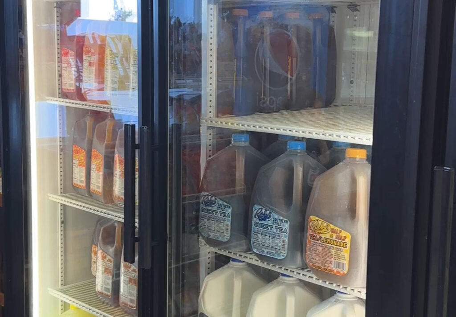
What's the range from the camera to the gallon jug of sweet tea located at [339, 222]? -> 5.1 ft
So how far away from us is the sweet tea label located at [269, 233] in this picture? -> 5.6 ft
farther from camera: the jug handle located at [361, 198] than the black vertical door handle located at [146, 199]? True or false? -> false
